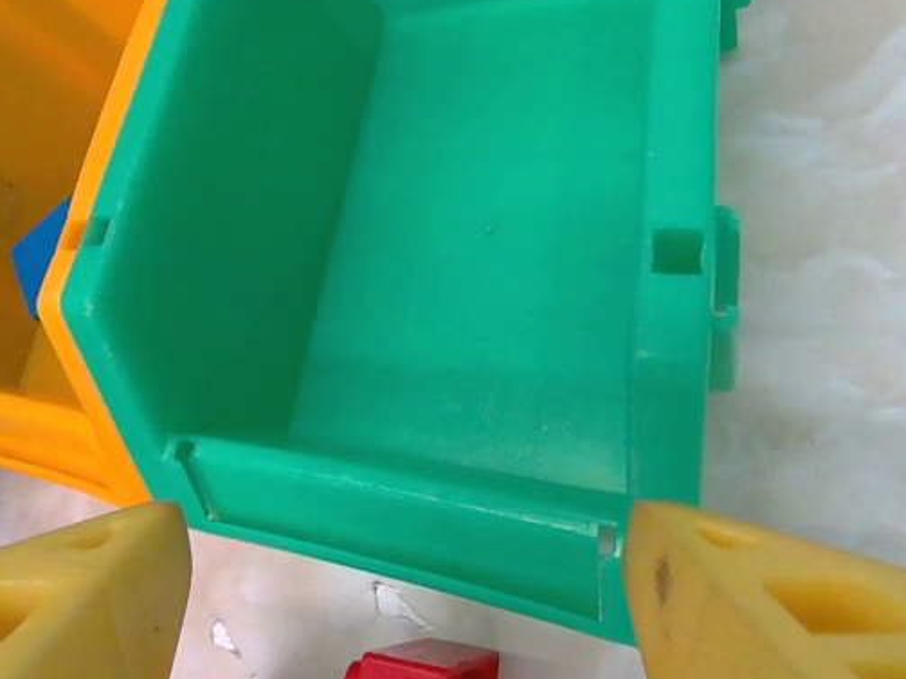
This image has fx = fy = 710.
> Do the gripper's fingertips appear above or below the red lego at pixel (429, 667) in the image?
above
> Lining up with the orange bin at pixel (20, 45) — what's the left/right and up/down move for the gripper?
left by 0.137 m and up by 0.035 m
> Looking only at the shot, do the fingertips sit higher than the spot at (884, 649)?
yes
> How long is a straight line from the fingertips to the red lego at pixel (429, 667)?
around 0.061 m
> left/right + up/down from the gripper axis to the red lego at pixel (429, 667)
right by 0.004 m and down by 0.057 m
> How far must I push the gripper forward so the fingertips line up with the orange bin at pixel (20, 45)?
around 0.193 m
